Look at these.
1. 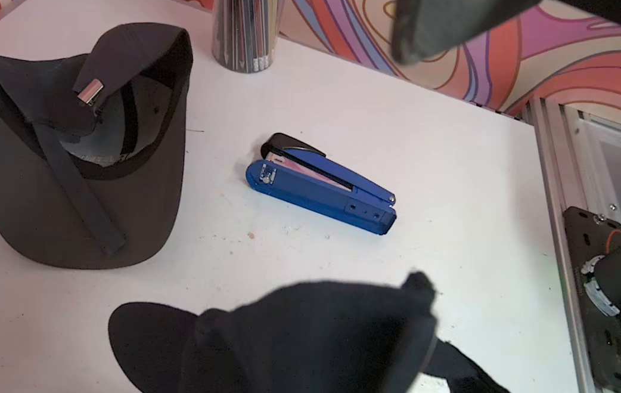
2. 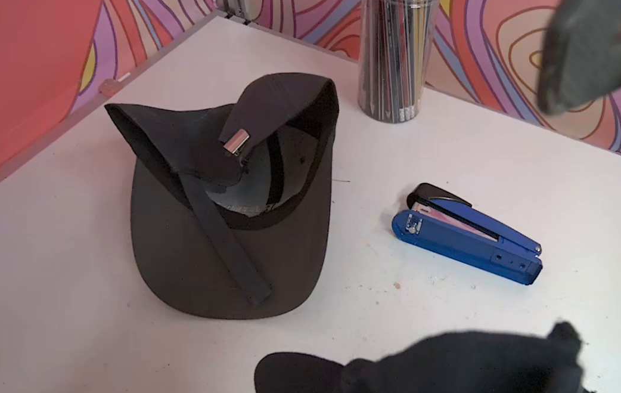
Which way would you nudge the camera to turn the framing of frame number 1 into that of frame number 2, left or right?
left
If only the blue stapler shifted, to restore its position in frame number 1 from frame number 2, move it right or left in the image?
left
